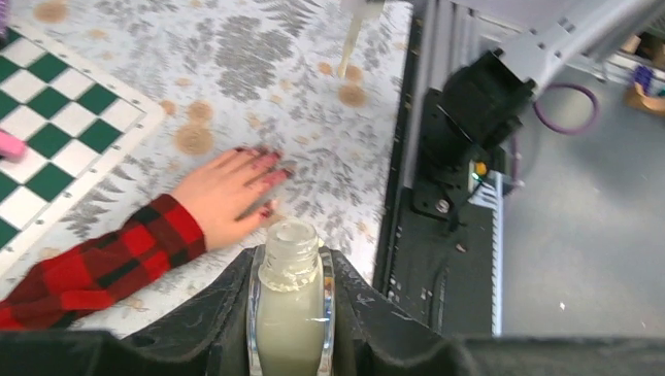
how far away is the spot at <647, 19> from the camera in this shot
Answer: 68.3 cm
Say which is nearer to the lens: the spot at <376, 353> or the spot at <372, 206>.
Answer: the spot at <376, 353>
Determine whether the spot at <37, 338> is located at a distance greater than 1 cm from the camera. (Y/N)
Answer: Y
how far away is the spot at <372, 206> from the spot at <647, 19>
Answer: 51.3 cm
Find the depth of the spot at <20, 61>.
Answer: 50.1 cm
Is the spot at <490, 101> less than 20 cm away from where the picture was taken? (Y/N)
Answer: N
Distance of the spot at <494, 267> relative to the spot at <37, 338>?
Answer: 54.3 cm
